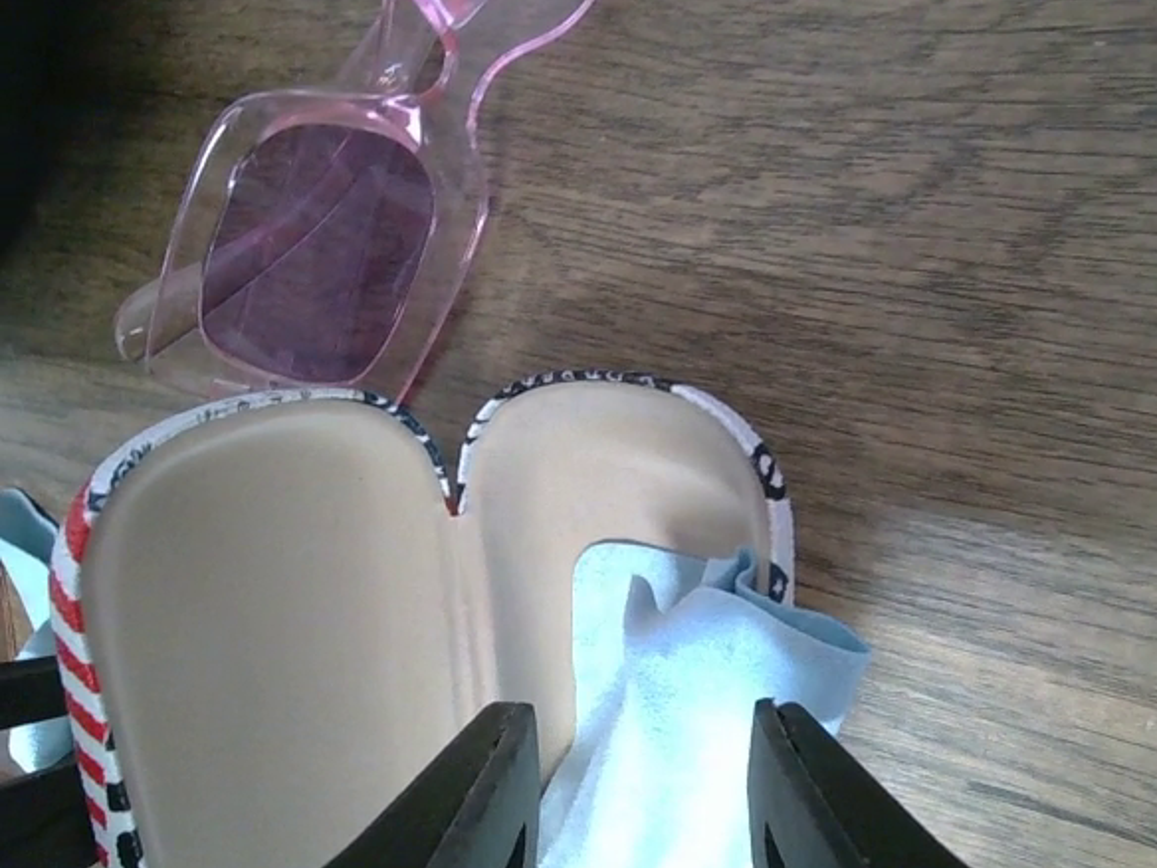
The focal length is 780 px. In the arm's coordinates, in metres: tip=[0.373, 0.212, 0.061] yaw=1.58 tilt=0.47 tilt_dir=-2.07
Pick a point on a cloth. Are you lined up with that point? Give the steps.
Cloth: at (644, 865)
Spot straight below the gripper: (691, 687)
Gap right in the picture: about -0.009 m
Gap up in the picture: about -0.037 m
Picture right, in the arm's axes = (cos(yaw), sin(yaw)) = (cos(1.58), sin(1.58)) = (-0.009, 1.000)
Picture up, in the arm's axes = (-sin(yaw), cos(yaw)) = (-1.000, -0.009)
Move = gap right * picture right + gap up * picture up = -0.009 * (-0.009, 1.000) + (-0.037) * (-1.000, -0.009) = (0.037, -0.009) m
New position = tip + move = (0.373, 0.212) + (0.037, -0.009) = (0.410, 0.203) m
Distance to move = sqrt(0.037^2 + (-0.009)^2) = 0.038 m
Lined up (within 0.02 m)? 0.038 >= 0.02, so no
